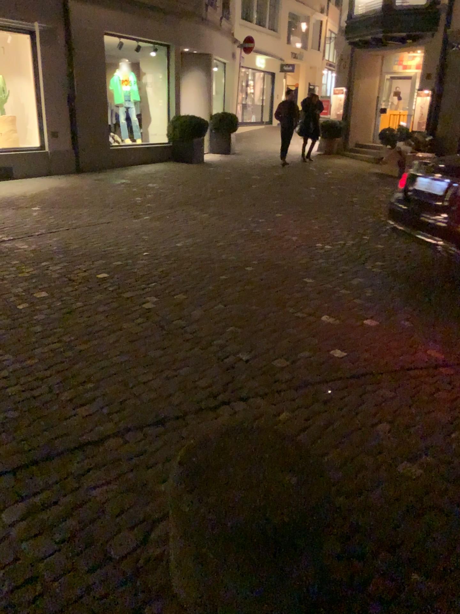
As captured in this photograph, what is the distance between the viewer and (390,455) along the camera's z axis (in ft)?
7.40

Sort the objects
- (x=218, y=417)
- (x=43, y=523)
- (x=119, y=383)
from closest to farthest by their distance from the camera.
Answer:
(x=43, y=523) < (x=218, y=417) < (x=119, y=383)

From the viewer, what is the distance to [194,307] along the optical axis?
3.85m

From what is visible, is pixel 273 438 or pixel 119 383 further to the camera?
pixel 119 383

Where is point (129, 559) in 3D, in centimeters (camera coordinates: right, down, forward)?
(-34, 87, 170)

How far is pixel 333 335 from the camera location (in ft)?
11.4

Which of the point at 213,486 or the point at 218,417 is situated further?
the point at 218,417

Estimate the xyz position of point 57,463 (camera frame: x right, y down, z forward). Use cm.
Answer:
(-73, 69, 216)

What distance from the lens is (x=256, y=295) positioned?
4137 mm

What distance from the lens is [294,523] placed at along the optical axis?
1.40m

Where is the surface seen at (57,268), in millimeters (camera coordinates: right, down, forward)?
(-1538, -283, 4531)

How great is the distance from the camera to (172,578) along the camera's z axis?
1552mm

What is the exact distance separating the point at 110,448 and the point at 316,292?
246 centimetres

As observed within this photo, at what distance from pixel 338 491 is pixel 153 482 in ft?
2.44

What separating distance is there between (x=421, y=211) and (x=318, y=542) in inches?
144

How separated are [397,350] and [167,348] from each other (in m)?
1.50

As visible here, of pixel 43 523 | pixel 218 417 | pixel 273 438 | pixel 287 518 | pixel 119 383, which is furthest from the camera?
pixel 119 383

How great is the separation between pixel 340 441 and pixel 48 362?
173cm

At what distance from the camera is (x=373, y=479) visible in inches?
82.3

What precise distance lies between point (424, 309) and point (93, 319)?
2524mm

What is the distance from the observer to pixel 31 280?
424 centimetres

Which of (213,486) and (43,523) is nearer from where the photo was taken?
(213,486)

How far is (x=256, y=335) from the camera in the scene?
11.3 ft
